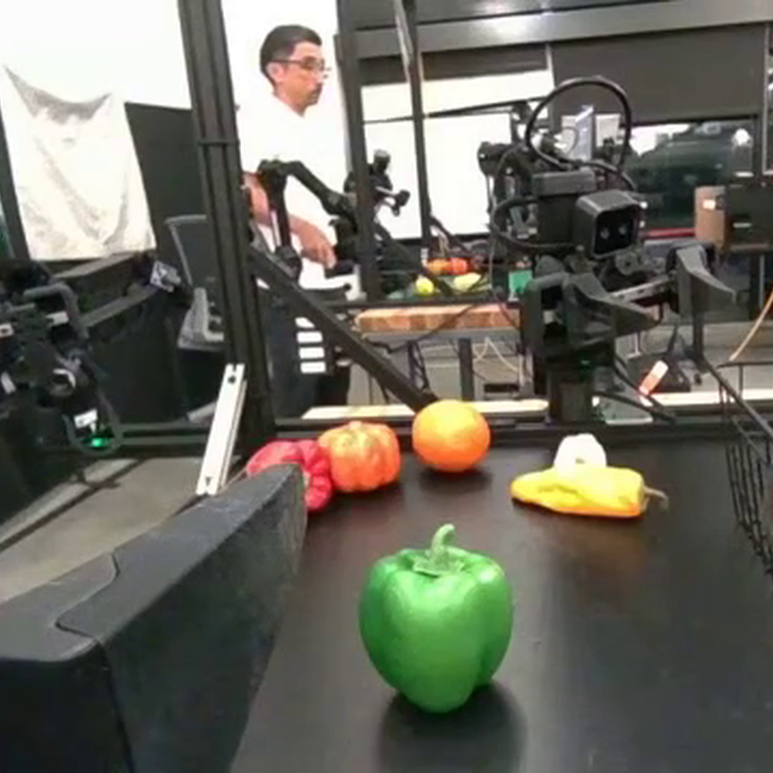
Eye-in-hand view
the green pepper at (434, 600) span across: 0.081 m
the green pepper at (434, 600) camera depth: 0.338 m
